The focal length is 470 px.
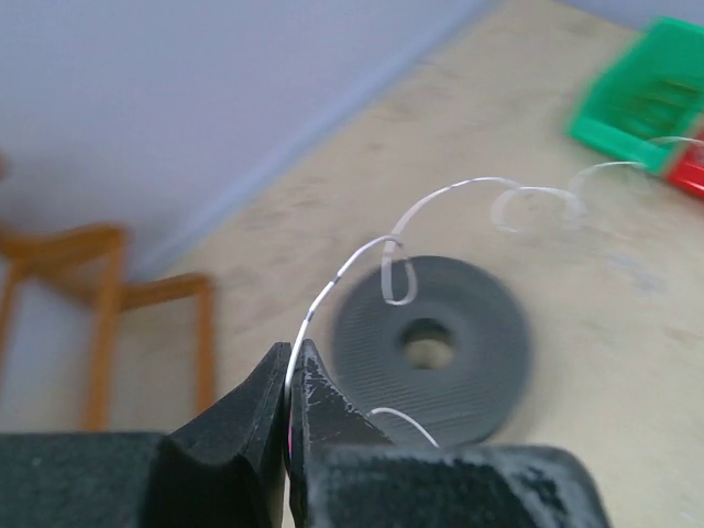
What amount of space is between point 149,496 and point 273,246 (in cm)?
62.4

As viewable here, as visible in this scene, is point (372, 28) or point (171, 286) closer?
point (171, 286)

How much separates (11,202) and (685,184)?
29.87 inches

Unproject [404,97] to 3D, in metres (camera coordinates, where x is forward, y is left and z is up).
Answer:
(0.745, -0.080, 0.259)

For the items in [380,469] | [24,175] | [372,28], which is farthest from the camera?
[372,28]

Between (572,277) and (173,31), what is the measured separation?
52.9cm

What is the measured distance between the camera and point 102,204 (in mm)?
577

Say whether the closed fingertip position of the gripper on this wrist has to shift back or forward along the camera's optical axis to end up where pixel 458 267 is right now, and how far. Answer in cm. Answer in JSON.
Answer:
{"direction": "forward", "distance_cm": 36.4}

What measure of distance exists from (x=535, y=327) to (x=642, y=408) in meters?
0.124

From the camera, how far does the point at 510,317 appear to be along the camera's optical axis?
475 millimetres

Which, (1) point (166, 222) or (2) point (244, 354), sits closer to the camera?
(2) point (244, 354)

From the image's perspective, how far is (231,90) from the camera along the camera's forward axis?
1.993 feet

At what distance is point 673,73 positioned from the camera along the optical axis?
0.643m

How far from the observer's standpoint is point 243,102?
24.82 inches

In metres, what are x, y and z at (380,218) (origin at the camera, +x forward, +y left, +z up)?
(0.641, -0.036, 0.061)

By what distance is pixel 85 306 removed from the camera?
23.78 inches

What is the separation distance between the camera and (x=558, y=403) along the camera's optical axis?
0.494 meters

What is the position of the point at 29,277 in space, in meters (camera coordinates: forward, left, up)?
(0.522, 0.377, -0.016)

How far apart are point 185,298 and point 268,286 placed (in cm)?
11.6

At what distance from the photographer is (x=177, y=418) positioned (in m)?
0.545

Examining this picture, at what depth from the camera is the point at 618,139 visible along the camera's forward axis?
0.588 meters

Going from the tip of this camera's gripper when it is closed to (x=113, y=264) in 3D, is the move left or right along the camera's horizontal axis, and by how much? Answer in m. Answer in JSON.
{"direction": "left", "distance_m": 0.232}

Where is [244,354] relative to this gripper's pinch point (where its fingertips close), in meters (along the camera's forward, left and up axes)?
(0.424, 0.114, -0.085)

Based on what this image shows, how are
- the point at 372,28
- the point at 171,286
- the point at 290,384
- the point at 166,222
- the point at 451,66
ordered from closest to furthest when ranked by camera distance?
the point at 290,384
the point at 171,286
the point at 166,222
the point at 372,28
the point at 451,66

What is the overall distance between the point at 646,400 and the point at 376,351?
0.269 metres

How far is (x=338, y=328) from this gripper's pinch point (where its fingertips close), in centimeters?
35.6

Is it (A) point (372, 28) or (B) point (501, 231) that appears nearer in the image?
(B) point (501, 231)
